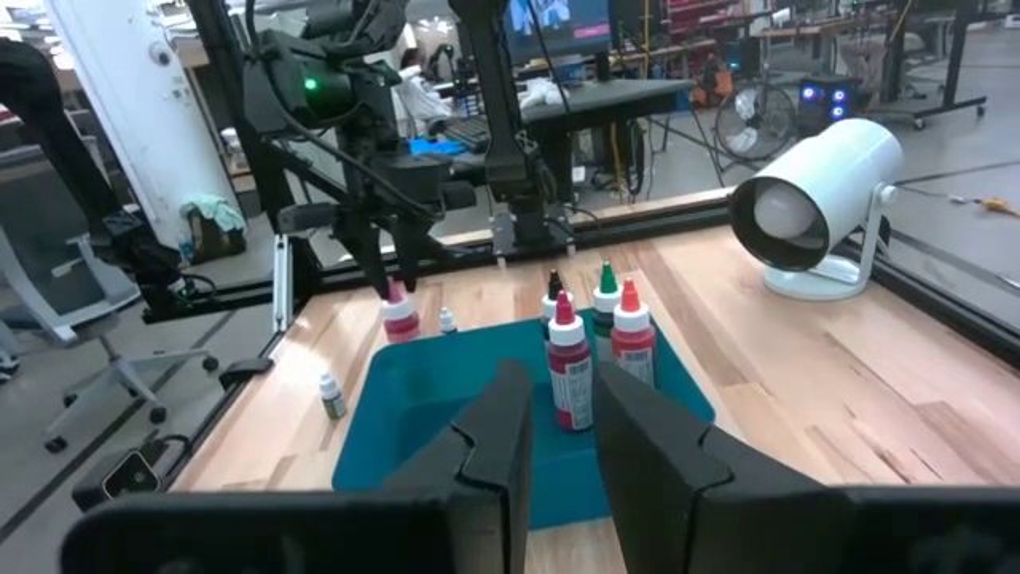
<question>What width must the gripper clear to close on the red-capped food coloring bottle located at (568, 342)? Roughly is fine.</question>
<answer>32 mm.</answer>
<question>Tell me how far into the scene the red-capped food coloring bottle located at (568, 342) sits, measured from the camera. Roughly is fine.</question>
<answer>398 mm.</answer>
